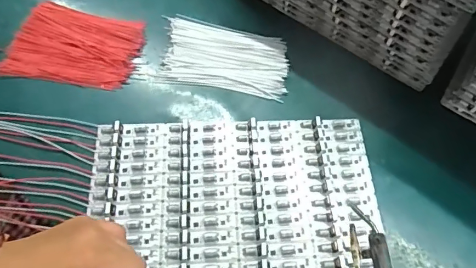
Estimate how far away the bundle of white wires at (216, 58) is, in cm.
53.4
